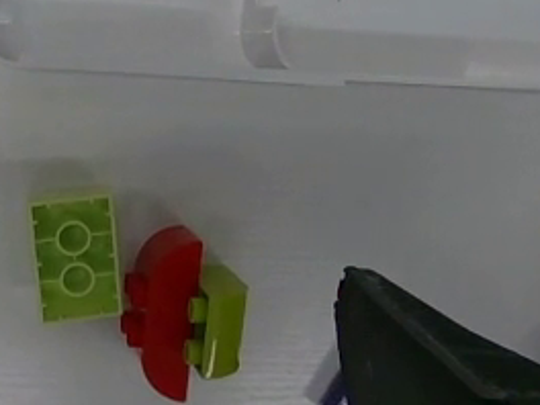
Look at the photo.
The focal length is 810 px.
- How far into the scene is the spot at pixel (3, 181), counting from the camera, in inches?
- It's roughly 11.8 inches from the lens.
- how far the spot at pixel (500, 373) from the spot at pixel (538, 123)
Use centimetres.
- The distance is about 29.5 centimetres.
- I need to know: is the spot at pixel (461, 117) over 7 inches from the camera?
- yep
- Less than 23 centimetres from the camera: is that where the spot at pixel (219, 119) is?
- nope
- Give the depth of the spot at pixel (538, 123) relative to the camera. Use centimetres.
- It's 37.3 centimetres away.
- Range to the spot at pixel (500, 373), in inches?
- It's about 3.8 inches away.
